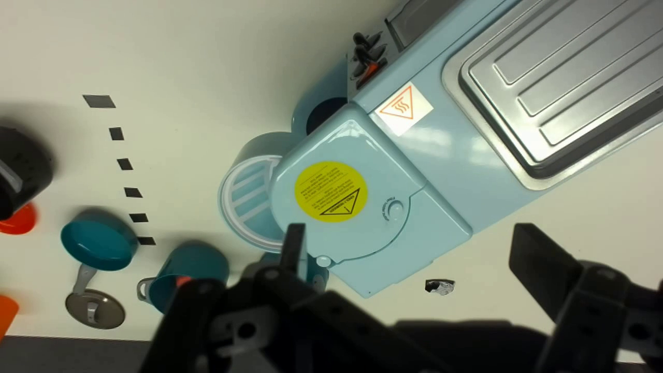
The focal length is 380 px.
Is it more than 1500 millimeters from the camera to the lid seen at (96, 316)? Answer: no
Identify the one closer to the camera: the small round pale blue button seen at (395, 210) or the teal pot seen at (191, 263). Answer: Should be the small round pale blue button.
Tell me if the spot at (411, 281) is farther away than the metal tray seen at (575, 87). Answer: yes
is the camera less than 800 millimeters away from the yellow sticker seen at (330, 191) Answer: yes
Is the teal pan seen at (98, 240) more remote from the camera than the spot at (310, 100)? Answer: yes
